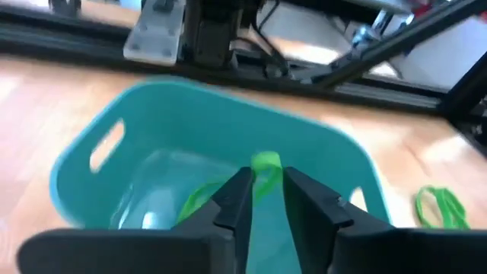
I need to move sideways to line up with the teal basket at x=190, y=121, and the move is 49 millimeters to the left.
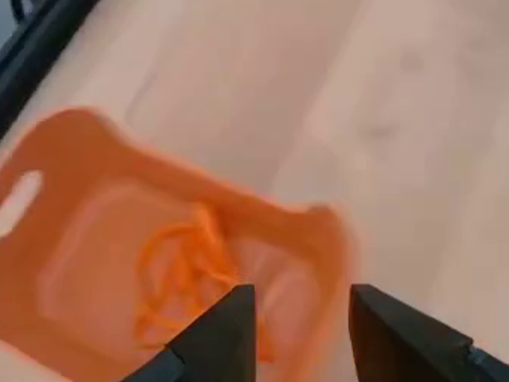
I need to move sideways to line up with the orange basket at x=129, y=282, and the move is 75 millimeters to the left.
